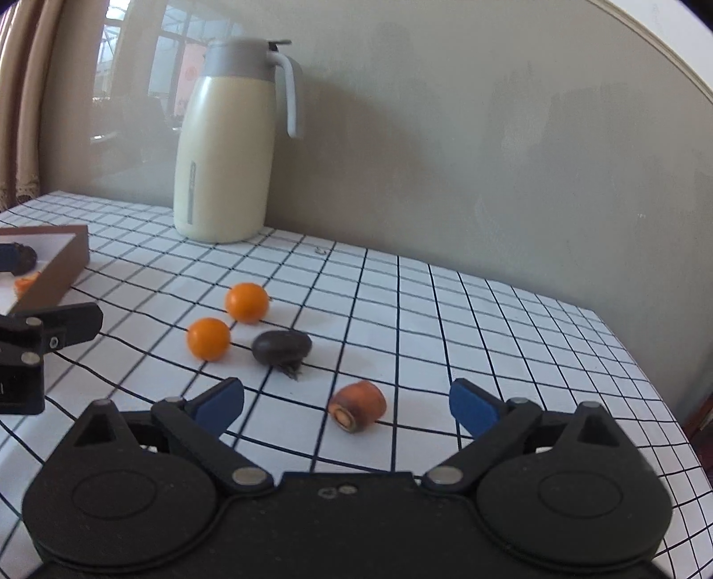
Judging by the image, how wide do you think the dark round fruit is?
38 mm
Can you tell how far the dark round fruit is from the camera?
228 mm
